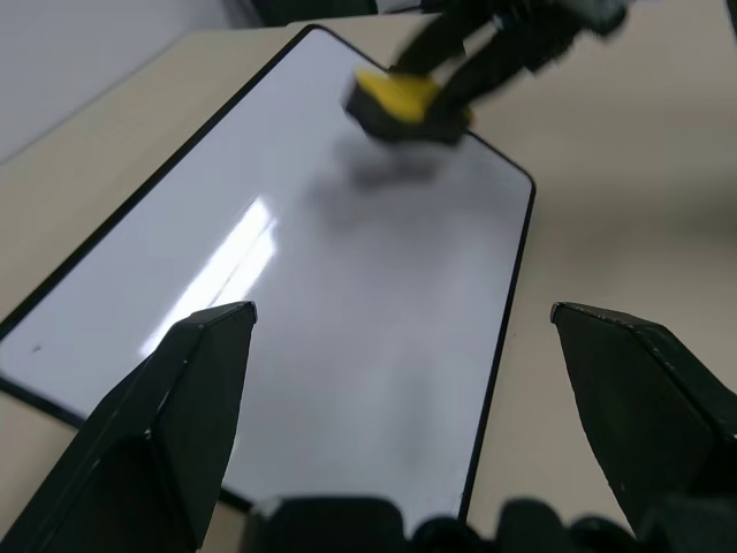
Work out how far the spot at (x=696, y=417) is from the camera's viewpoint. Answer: 6 cm.
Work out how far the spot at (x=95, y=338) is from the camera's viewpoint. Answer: 16 cm.
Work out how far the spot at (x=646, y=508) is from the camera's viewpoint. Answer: 7 cm.
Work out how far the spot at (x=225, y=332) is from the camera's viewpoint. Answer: 8 cm.
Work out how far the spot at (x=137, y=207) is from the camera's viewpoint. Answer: 19 cm.
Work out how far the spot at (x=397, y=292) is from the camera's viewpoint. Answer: 24 cm.
